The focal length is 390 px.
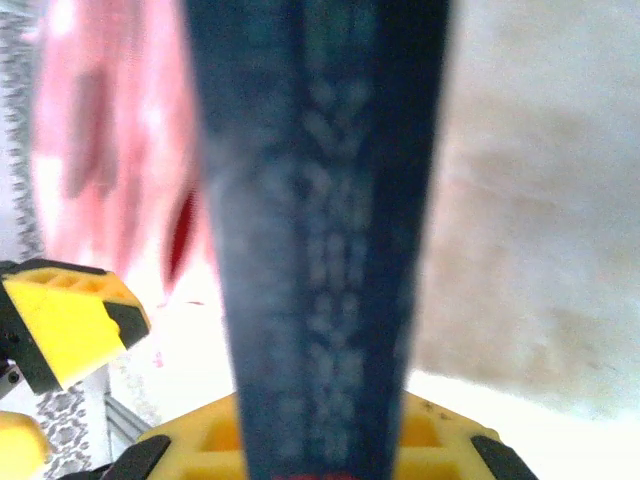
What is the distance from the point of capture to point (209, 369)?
1.307ft

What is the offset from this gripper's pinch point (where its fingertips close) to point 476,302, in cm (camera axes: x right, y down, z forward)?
(7.3, -0.6, 9.2)

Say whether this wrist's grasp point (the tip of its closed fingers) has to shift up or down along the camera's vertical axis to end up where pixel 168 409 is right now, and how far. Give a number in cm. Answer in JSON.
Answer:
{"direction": "down", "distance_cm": 18.2}

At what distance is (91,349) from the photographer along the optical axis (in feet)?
0.58

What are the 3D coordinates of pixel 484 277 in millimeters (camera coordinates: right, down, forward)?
(76, 18, 182)

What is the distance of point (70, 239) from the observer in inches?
11.55

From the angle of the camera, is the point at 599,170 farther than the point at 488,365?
No

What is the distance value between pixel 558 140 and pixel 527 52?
40 mm

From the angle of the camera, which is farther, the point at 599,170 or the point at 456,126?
the point at 456,126

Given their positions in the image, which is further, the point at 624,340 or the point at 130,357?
the point at 130,357

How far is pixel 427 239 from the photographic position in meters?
0.20

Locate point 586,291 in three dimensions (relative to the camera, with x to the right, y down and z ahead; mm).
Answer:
(104, 20, 152)

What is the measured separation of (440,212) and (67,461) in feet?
2.73

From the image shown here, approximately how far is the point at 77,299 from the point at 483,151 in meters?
0.19

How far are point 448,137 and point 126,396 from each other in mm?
661

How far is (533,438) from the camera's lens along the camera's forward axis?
0.560ft

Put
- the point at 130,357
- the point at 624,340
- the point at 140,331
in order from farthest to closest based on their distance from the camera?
the point at 130,357 > the point at 140,331 > the point at 624,340

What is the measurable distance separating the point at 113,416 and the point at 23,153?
50.1 centimetres

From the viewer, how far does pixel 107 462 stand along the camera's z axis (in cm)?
74.1

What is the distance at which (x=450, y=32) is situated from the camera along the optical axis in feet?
0.60

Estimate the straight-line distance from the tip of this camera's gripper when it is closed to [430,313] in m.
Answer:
0.12

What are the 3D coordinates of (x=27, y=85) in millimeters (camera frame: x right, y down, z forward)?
(-526, -276, 692)

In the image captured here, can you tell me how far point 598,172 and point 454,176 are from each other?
2.32 inches

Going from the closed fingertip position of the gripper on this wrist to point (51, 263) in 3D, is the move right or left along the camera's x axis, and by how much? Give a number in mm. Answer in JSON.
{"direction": "left", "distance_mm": 131}

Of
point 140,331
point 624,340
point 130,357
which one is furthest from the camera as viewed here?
point 130,357

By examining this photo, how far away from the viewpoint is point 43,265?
184 mm

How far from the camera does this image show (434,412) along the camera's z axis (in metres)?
0.07
